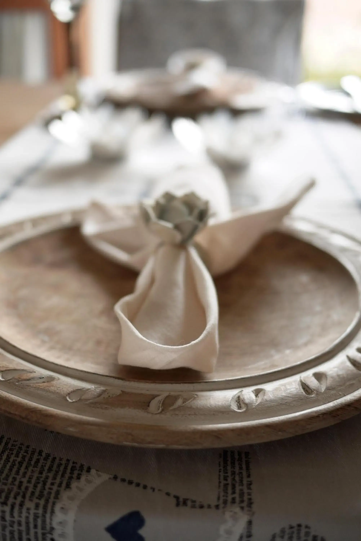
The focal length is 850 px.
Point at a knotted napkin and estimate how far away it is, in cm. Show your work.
Pixel: (179, 262)
Endpoints: (135, 365), (218, 169)
Apparent size = sqrt((218 - 135)^2 + (365 - 169)^2) = 213 px
True size: about 17.0 cm
Depth = focal length * true size / apparent size = 850 * 17.0 / 213 = 67.8 cm
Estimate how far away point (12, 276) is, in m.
0.721
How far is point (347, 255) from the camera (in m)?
0.741
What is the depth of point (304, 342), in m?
0.635
